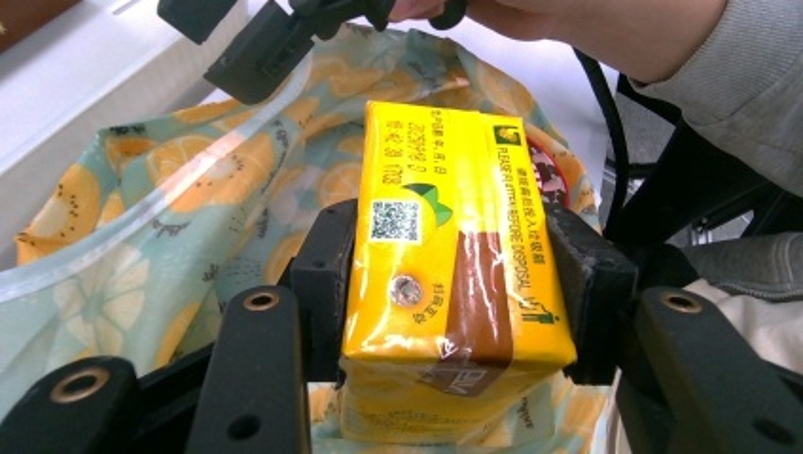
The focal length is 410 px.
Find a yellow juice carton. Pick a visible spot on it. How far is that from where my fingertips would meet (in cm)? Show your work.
Where the fingertips would meet: pixel (437, 234), depth ≈ 11.2 cm
Yellow juice carton: pixel (459, 337), depth ≈ 7.2 cm
Ahead = object depth − fingertip depth = 7.2 − 11.2 = -4.0 cm
Right of the fingertips ≈ 0.0 cm
Down from the fingertips ≈ 1.7 cm
Total distance = √(ahead² + right² + down²) = √((-4.0)² + 0.0² + 1.7²) = 4.3 cm
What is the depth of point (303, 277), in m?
0.07
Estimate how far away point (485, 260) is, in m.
0.08
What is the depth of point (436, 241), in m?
0.08
